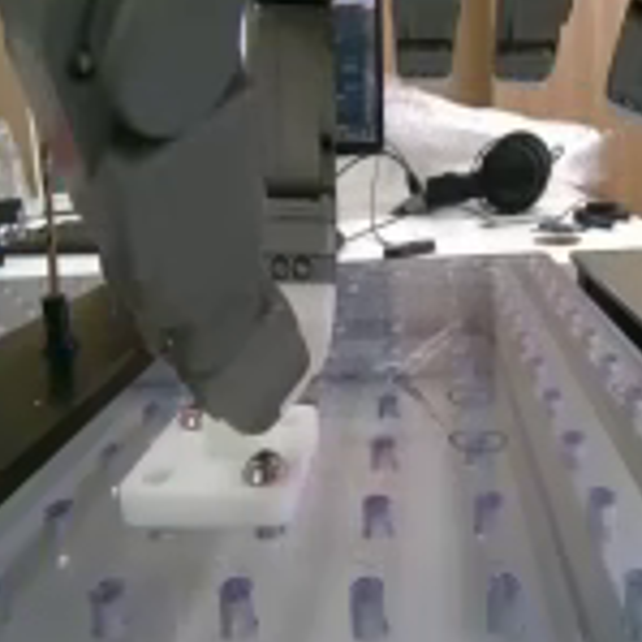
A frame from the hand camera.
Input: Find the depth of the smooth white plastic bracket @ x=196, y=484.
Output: around 5.4 in
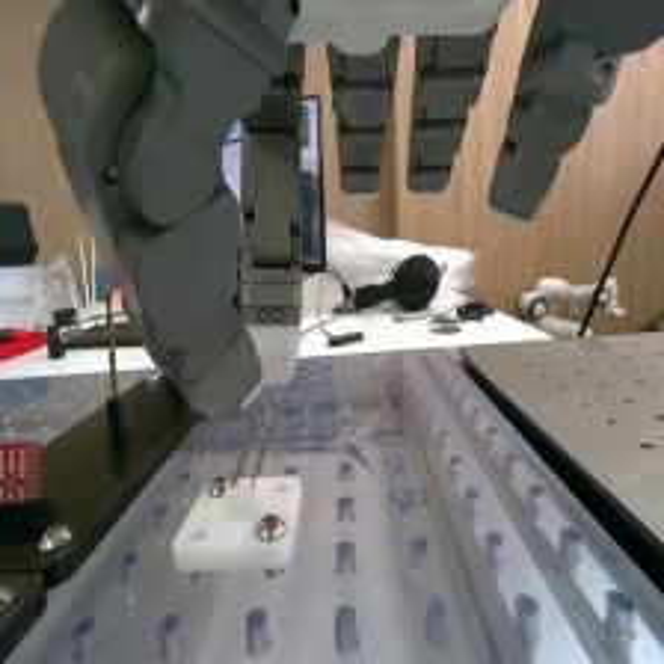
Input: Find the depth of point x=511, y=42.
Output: around 95.3 in
